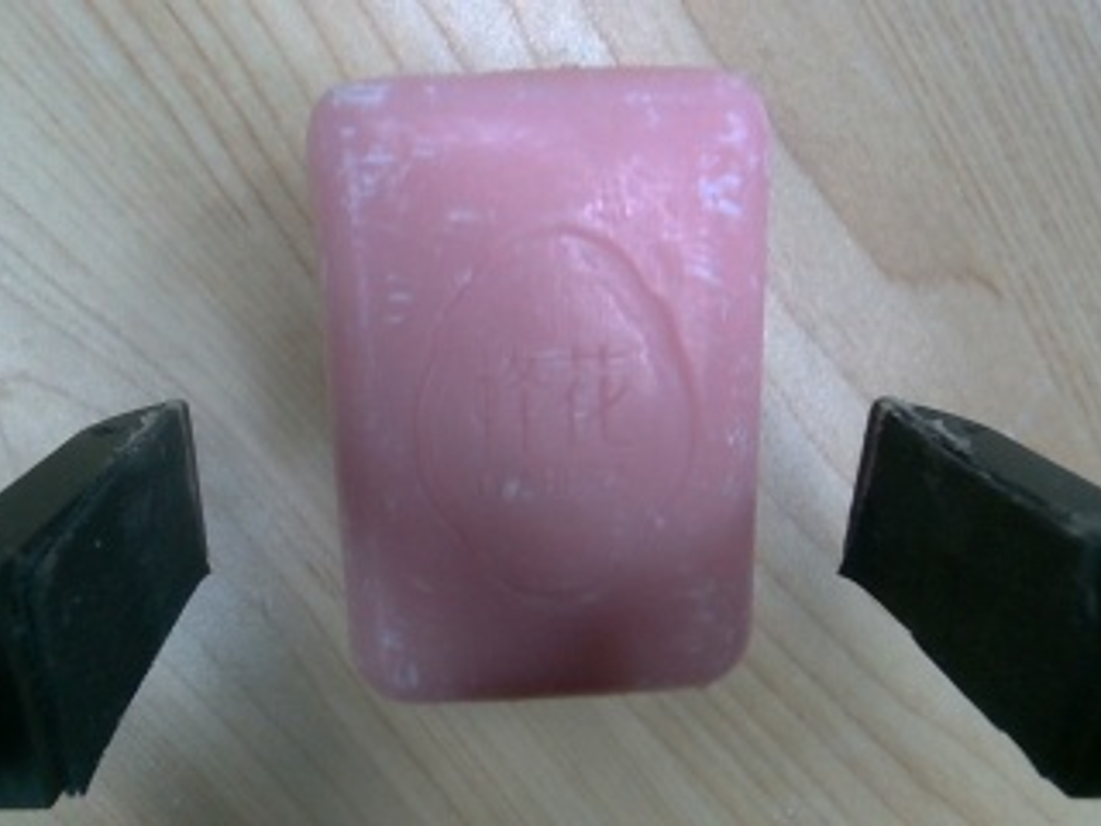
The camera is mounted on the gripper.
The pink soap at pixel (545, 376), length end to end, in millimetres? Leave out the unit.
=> 70
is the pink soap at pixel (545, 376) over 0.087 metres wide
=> No
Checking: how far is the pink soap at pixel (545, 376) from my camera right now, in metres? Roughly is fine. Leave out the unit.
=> 0.08
